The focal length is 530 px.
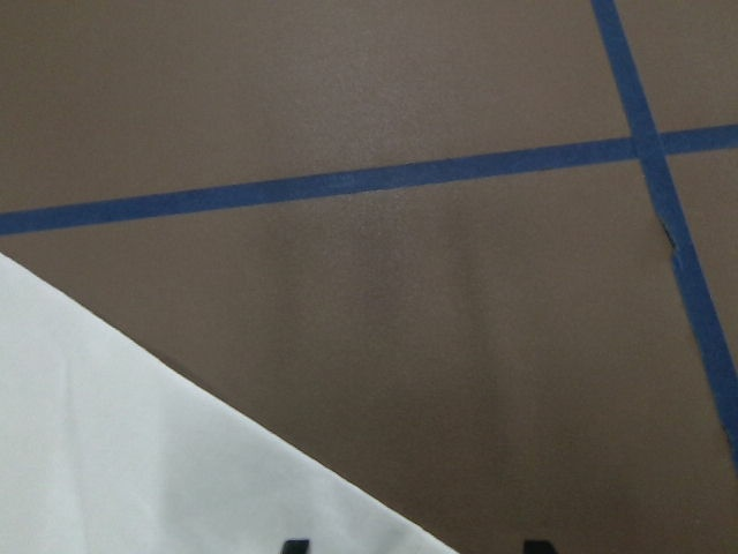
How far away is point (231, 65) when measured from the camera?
23.4 centimetres

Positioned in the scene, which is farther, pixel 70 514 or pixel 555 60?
pixel 555 60

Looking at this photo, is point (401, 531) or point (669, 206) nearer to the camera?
point (401, 531)

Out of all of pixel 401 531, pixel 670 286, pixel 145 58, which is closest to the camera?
pixel 401 531

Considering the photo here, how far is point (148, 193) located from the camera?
0.704 feet

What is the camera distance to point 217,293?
0.199 m

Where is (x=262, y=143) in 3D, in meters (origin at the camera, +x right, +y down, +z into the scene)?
(-0.044, -0.054, 0.219)

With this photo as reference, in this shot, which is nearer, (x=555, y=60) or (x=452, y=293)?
(x=452, y=293)

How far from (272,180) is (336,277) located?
1.93 inches

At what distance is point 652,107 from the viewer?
0.214 metres

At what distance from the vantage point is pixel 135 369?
0.190 metres

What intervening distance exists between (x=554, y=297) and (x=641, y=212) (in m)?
0.048

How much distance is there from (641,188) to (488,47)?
3.43 inches

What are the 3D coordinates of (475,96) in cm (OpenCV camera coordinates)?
(4.4, -7.4, 22.1)

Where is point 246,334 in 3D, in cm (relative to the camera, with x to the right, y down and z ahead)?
(-4.5, 2.1, 19.3)

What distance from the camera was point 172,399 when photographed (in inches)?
7.31

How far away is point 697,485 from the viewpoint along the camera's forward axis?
6.60 inches

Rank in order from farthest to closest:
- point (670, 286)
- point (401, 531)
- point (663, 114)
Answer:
point (663, 114)
point (670, 286)
point (401, 531)

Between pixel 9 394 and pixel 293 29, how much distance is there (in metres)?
0.186

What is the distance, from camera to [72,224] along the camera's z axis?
0.696 ft

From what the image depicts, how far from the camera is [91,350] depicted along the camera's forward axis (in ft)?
0.636

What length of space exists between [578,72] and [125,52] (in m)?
0.199
